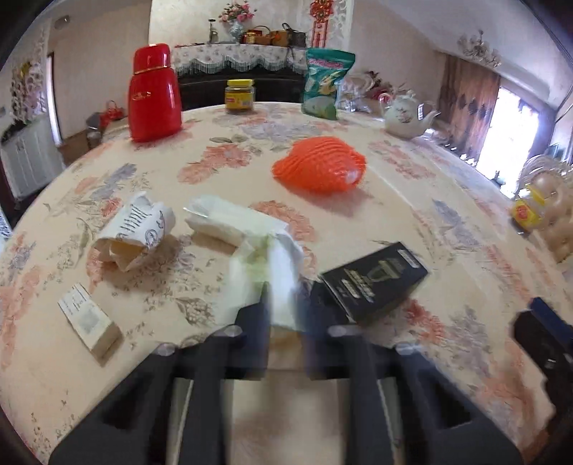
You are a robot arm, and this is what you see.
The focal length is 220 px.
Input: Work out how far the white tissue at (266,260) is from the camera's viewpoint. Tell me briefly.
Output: Approximately 13.7 cm.
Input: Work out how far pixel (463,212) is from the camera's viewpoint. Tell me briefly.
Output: Approximately 30.1 cm.
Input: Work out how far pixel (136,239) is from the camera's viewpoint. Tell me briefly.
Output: Approximately 13.6 cm.
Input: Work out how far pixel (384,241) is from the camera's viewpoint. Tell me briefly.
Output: Approximately 22.2 cm.
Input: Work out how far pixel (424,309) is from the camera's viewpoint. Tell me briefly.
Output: Approximately 16.0 cm.
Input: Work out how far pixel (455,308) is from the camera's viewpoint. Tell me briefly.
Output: Approximately 16.0 cm.
